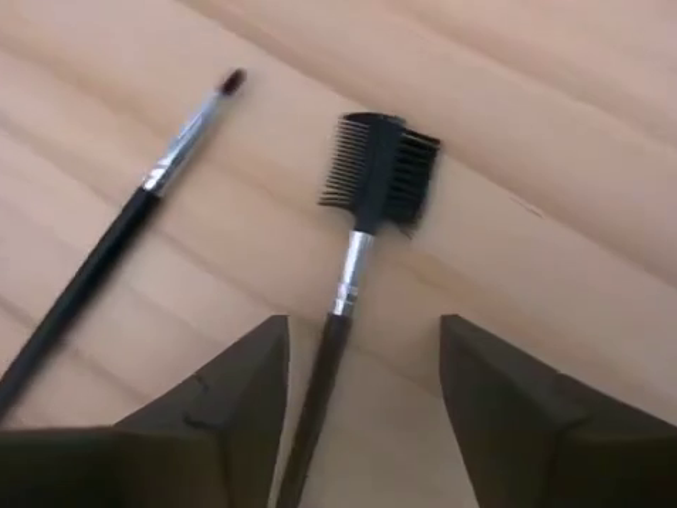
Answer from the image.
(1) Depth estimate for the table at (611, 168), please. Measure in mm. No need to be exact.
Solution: roughly 107 mm
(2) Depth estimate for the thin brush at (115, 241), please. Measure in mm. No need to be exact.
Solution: roughly 112 mm
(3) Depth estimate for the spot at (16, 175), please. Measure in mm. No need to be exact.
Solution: roughly 118 mm
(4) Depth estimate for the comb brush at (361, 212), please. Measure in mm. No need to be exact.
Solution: roughly 106 mm
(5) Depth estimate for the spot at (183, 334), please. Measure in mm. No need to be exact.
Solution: roughly 112 mm
